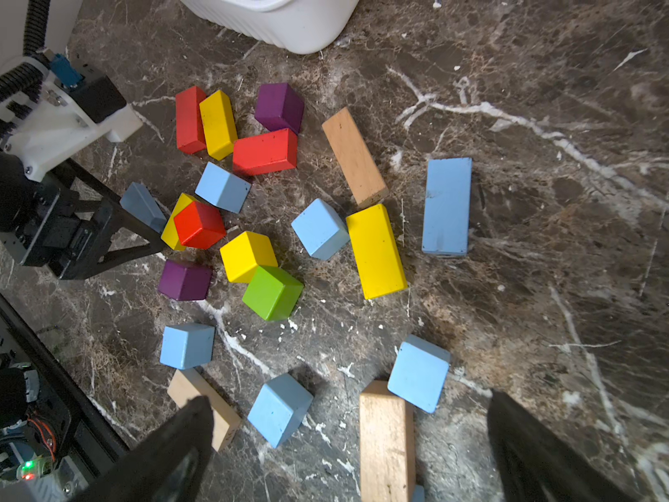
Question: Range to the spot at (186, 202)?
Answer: ~11.5 inches

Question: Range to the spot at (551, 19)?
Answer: ~7.3 inches

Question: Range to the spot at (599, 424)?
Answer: ~6.0 inches

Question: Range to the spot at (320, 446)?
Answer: ~8.6 inches

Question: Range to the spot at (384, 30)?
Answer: ~9.3 inches

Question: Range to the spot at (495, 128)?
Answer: ~7.6 inches

